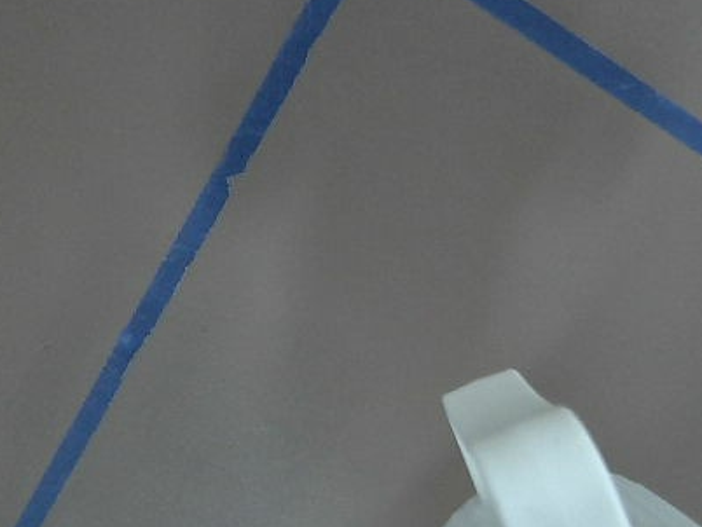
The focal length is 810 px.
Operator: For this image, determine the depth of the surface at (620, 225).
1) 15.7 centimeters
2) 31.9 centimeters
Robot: 2)
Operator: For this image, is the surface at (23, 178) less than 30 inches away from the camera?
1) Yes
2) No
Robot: 1)
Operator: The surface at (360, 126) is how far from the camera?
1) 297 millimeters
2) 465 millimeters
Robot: 1)
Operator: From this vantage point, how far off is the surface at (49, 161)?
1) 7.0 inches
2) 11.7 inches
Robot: 2)
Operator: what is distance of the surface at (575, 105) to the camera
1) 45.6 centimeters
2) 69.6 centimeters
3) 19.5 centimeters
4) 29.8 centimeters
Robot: 4)
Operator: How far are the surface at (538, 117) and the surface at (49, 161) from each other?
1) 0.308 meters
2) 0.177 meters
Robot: 2)
